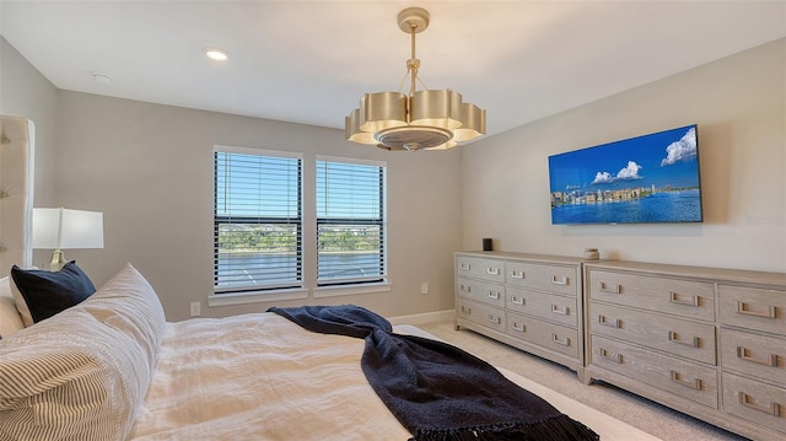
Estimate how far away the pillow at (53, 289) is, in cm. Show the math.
Edges: (16, 309), (90, 278)
True size ≈ 31.2 cm
Size in pixels = √((90 − 16)² + (309 − 278)²) = 80 px
Focal length ≈ 360 px
Depth = focal length × true size / size in pixels = 360 × 31.2 / 80 = 140.4 cm
